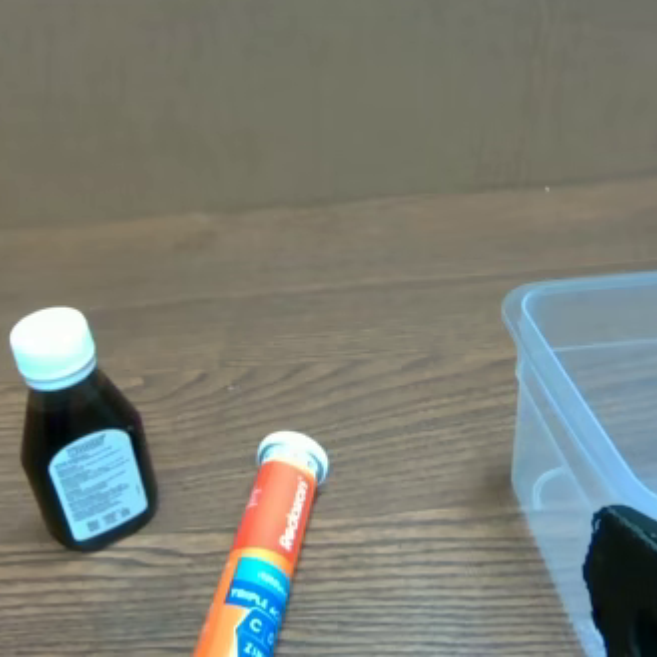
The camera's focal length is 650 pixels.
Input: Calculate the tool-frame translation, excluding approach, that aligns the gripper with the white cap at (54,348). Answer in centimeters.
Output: Aligning the claw with the white cap at (54,348) in gripper coordinates takes 8.5 cm to the left and 5.5 cm down.
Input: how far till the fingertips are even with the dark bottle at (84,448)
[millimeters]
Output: 142 mm forward.
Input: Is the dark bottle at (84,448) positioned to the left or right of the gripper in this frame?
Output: Looks like left.
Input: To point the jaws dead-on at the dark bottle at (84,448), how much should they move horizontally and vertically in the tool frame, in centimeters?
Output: You'd move 7.8 cm to the left and 10.0 cm down.
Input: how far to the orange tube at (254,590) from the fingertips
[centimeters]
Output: The gap is 16.3 cm.
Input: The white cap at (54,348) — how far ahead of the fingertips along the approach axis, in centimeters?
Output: It's 14.7 cm.
